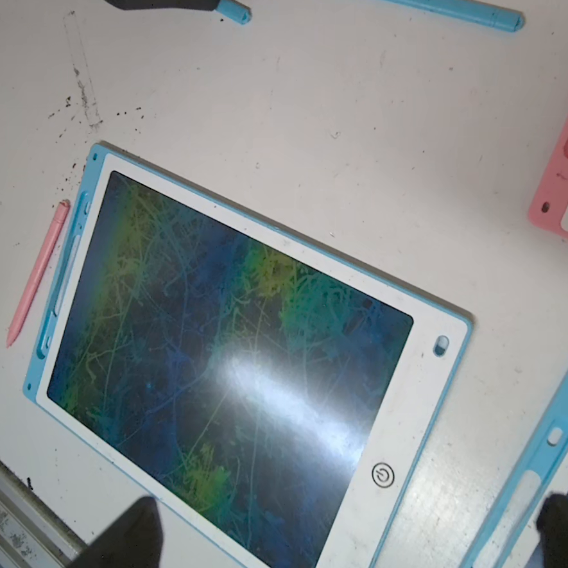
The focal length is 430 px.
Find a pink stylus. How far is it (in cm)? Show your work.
Pixel: (63, 207)
Edges: (8, 346), (66, 200)
Apparent span = sqrt((66 - 8)^2 + (346 - 200)^2) = 157 px
Actual span ≈ 12.4 cm
Distance from the camera = focal length * actual span / apparent span = 430 * 12.4 / 157 = 34.0 cm
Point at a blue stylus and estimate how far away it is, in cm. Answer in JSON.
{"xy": [444, 4], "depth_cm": 23.1}
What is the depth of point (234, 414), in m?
0.272
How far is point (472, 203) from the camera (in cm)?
22.7
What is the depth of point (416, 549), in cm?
23.6
